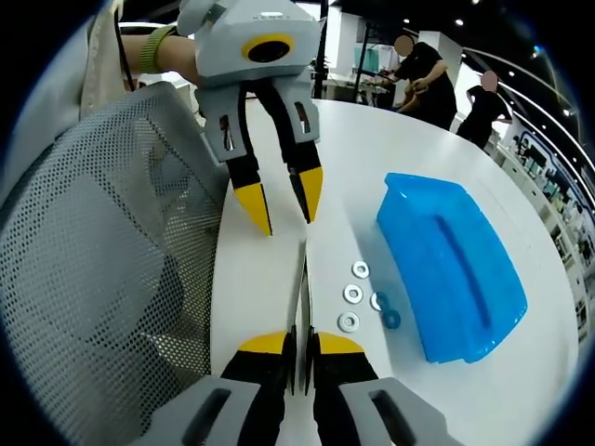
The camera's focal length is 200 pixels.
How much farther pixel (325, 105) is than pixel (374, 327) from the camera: 37.5 centimeters.
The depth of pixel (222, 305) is 12.9 centimeters.
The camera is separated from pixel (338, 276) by 15.1 centimeters.
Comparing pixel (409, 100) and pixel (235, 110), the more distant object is pixel (409, 100).
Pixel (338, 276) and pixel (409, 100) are 223.7 centimeters apart.
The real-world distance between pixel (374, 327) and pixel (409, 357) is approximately 4.0 centimeters.
